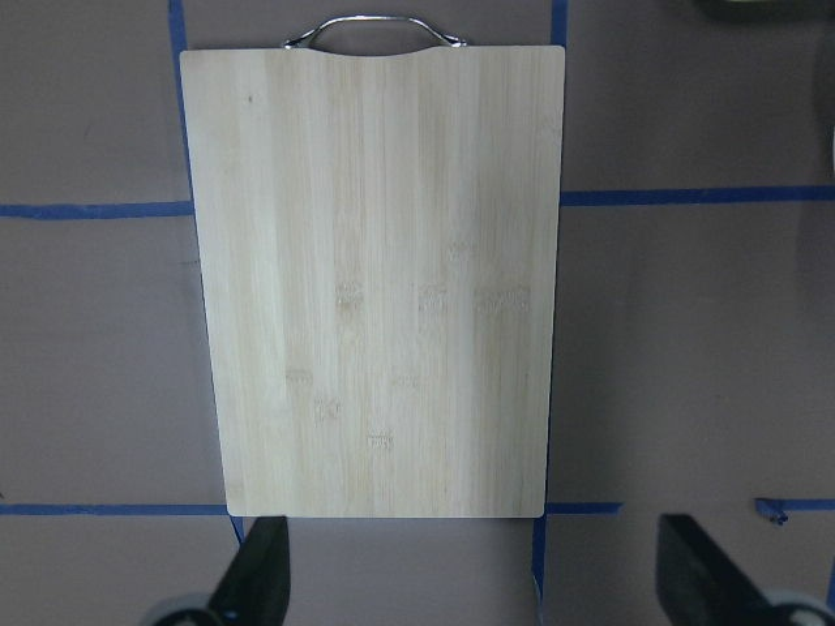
The camera sees the bamboo cutting board at a depth of 15.4 inches.
For the bamboo cutting board, the width is 9.4 inches.
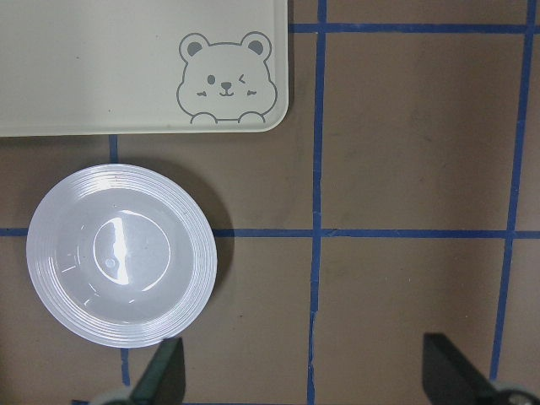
The camera sees the round white plate at a depth of 19.1 inches.
For the round white plate, the width is 8.7 inches.
